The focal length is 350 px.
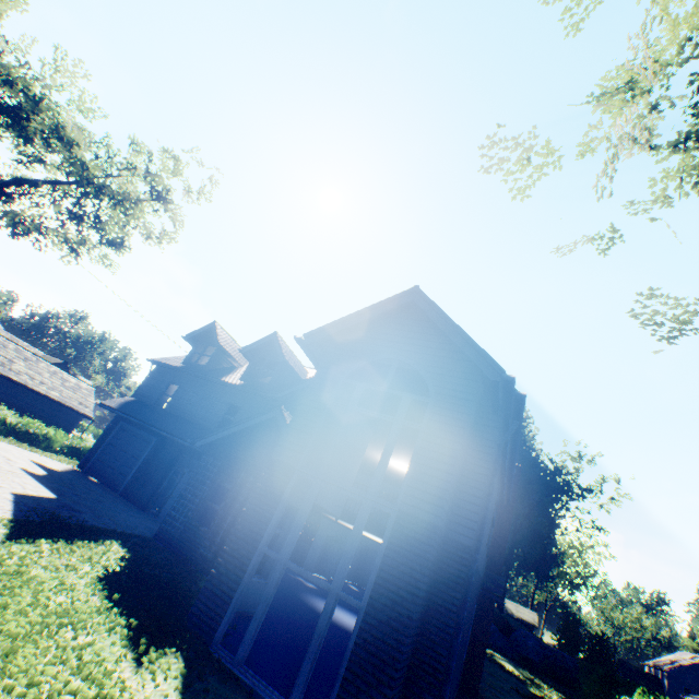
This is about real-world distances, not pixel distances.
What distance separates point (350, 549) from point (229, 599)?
262 centimetres

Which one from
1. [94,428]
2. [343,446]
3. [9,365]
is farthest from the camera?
[94,428]

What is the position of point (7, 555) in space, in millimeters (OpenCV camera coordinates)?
(-7218, 4340, 7367)

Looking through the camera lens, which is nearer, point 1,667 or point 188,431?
point 1,667

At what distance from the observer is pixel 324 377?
9.35m

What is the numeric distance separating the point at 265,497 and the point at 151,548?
19.5 feet

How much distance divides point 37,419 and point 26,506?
19941 millimetres

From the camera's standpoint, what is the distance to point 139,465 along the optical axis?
697 inches

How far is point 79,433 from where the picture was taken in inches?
2493

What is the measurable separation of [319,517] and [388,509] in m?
18.5

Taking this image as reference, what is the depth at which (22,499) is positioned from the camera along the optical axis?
1010 cm

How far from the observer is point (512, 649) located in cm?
3312

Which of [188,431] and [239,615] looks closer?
[239,615]

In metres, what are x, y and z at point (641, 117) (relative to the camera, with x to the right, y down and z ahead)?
(4.29, -3.41, 5.13)

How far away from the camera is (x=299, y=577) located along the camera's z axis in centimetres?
1889

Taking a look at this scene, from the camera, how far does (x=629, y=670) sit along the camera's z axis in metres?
58.0

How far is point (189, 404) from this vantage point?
19.1 m

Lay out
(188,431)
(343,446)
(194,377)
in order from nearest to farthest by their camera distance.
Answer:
(343,446), (188,431), (194,377)

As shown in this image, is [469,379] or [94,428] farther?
[94,428]

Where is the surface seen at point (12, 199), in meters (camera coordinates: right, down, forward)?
(-17.28, -7.70, 17.92)

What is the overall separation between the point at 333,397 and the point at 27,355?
30.9 meters

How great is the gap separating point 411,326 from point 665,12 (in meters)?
6.73

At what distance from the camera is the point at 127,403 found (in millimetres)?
19781
